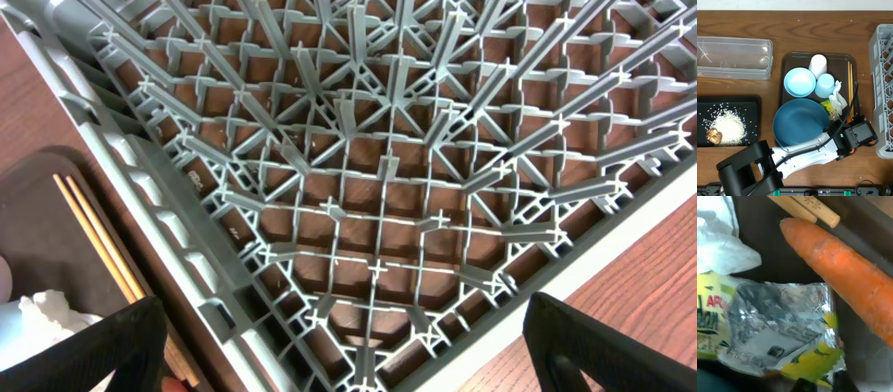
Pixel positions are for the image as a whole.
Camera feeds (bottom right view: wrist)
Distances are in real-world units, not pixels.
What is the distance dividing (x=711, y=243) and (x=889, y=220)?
94 mm

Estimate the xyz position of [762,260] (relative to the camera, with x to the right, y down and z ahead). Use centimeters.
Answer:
(-1.8, -1.9, 14.3)

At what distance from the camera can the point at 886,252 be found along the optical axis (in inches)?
4.55

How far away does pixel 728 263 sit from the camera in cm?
13.8

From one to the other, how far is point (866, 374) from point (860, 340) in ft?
0.063

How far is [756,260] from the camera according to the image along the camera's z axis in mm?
140

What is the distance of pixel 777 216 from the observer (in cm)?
13.8

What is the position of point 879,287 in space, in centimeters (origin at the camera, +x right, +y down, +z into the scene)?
(3.6, -0.3, 9.9)

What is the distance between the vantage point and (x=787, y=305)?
0.124 metres

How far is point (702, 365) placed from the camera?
15.4cm

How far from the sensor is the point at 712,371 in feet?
0.503

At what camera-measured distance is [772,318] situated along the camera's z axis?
0.126m

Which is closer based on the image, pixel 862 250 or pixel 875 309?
pixel 875 309

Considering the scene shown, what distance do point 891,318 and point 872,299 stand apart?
0.011 meters

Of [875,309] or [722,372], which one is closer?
[875,309]

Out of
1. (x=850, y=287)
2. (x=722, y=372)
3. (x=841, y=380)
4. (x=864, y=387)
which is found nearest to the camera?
(x=841, y=380)
